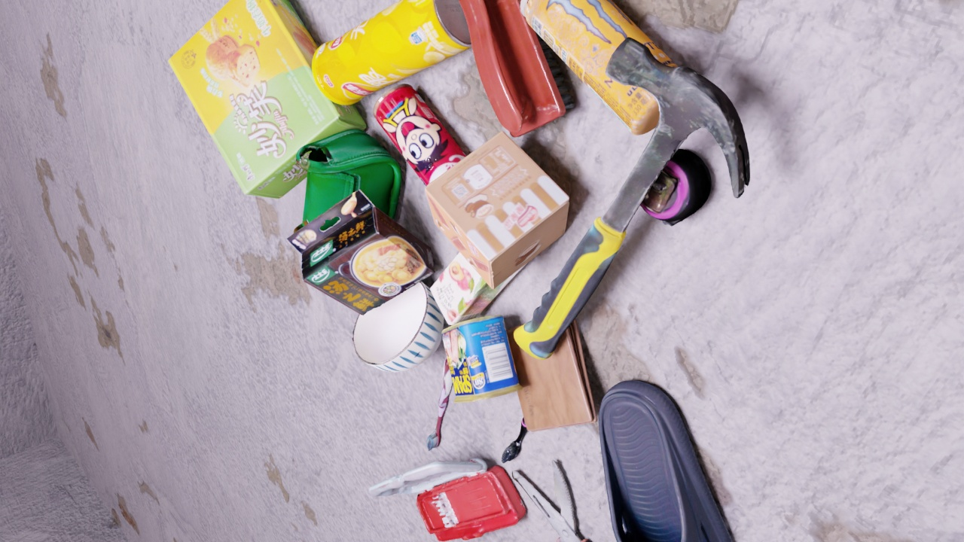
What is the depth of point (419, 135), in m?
0.701
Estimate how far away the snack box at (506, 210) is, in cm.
64.1
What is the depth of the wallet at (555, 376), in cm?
71.7
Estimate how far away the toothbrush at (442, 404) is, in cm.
88.7
